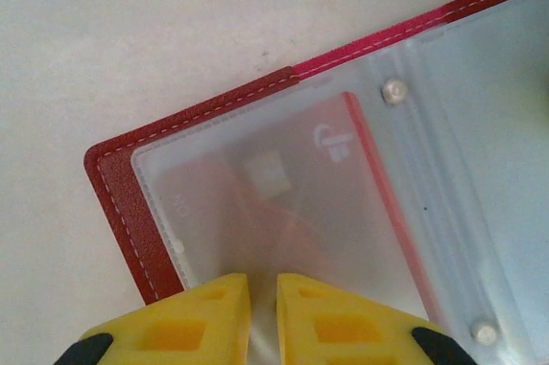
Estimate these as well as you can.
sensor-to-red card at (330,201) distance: 10.2 cm.
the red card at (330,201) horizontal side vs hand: Right.
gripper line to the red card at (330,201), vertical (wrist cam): Up: 1.6 cm.
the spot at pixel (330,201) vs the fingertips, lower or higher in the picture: Higher.
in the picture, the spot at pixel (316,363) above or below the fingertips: Below.
